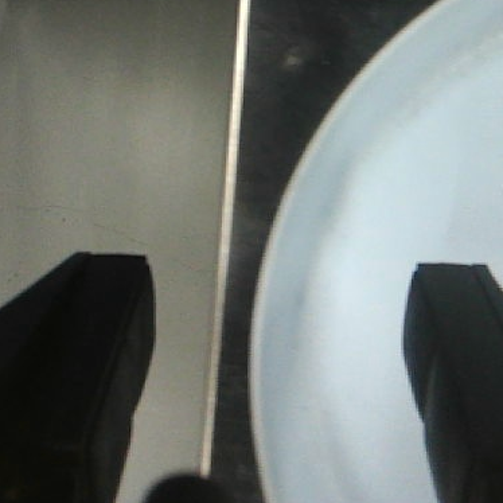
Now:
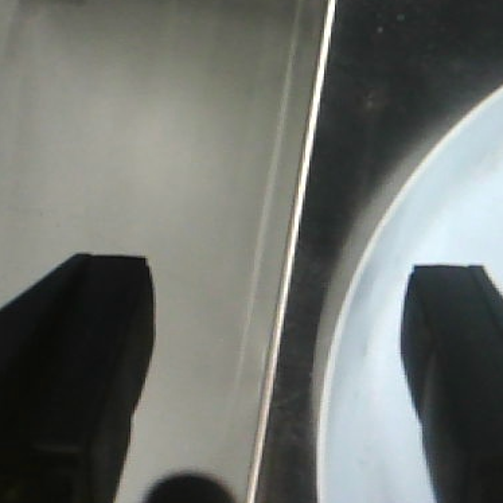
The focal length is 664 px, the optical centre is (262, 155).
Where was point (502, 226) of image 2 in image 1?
[429, 169]
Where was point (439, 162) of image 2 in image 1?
[350, 108]
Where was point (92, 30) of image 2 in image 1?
[81, 23]
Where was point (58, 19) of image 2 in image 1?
[47, 15]
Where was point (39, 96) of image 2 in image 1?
[35, 93]
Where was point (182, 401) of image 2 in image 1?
[200, 382]
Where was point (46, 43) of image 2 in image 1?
[37, 40]
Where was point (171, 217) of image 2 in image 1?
[175, 202]
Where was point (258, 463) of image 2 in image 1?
[207, 419]
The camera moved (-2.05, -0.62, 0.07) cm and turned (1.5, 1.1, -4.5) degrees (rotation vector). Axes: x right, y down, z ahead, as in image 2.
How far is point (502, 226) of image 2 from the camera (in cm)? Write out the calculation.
In image 1: (429, 169)
Lens distortion: small
Corrected for the turn = (429, 169) rotated by (-1.5, -1.1, 4.5) degrees = (413, 199)
Disparity in x = 413 - 502 = -89 px
Pixels from centre = 413 - 262 = 151 px
Depth = (focal length * move right - pixels from centre * move ahead) / disparity = (664 * (-2.05) - 151 * 0.07) / (-89) = (-1361.2 - 10.57) / (-89) = -1371.77 / (-89) = 15.4 cm
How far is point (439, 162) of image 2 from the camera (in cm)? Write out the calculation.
In image 1: (350, 108)
Lens distortion: small
Corrected for the turn = (350, 108) rotated by (-1.5, -1.1, 4.5) degrees = (340, 132)
Disparity in x = 340 - 439 = -99 px
Pixels from centre = 340 - 262 = 78 px
Depth = (focal length * move right - pixels from centre * move ahead) / disparity = (664 * (-2.05) - 78 * 0.07) / (-99) = (-1361.2 - 5.46) / (-99) = -1366.66 / (-99) = 13.8 cm
